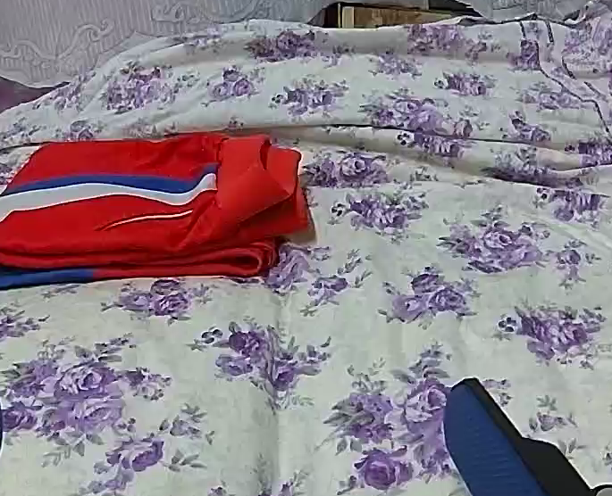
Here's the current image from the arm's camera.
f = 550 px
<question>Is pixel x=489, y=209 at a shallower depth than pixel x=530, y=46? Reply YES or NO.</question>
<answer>YES.</answer>
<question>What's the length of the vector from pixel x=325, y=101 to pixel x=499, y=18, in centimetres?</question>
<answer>27 cm.</answer>
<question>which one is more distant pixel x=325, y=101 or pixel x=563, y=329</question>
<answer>Pixel x=325, y=101.</answer>
